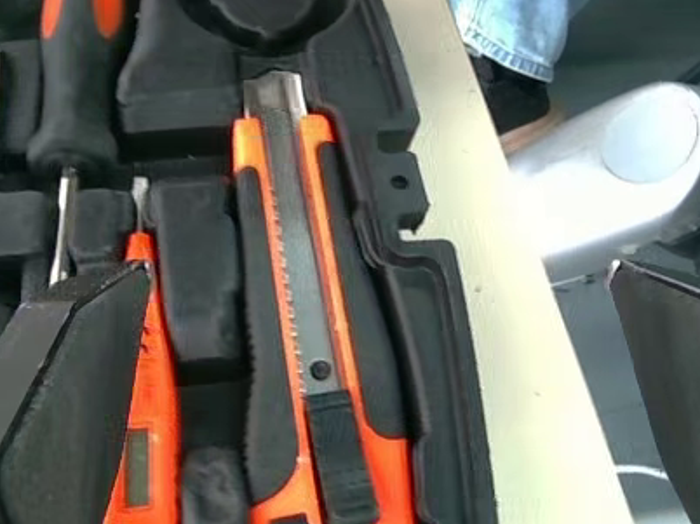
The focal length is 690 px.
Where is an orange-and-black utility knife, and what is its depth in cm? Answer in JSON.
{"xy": [329, 465], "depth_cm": 15.1}
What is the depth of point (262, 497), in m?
0.148
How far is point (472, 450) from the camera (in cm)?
14.7
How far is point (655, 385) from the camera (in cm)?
9.1
